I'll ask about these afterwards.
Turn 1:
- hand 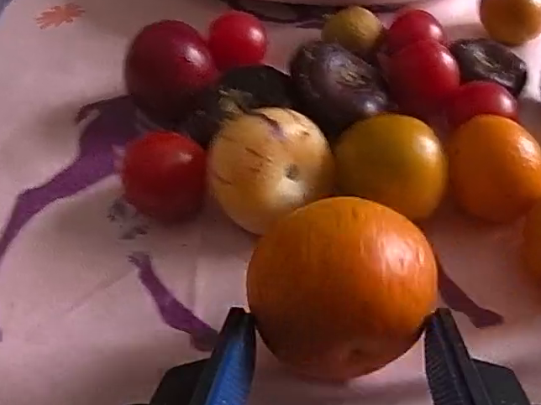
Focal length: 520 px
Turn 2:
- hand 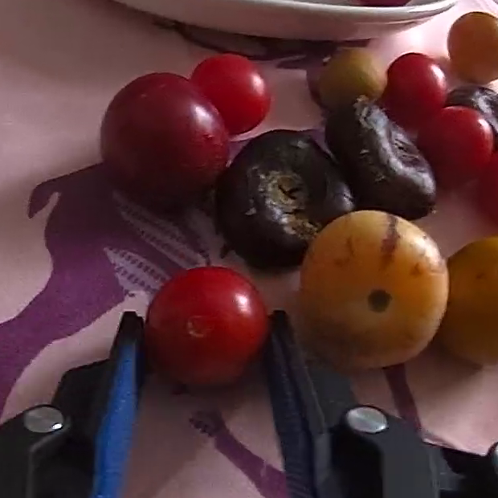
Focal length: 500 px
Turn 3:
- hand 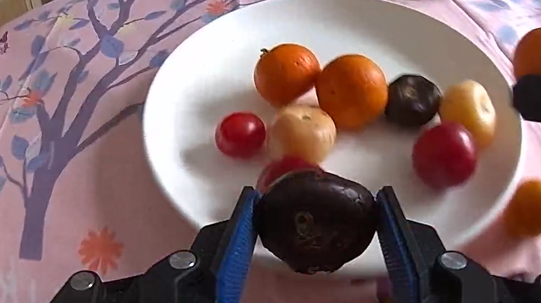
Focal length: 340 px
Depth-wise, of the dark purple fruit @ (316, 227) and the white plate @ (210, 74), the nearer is the dark purple fruit.
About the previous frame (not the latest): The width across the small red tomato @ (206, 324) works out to 1.1 in.
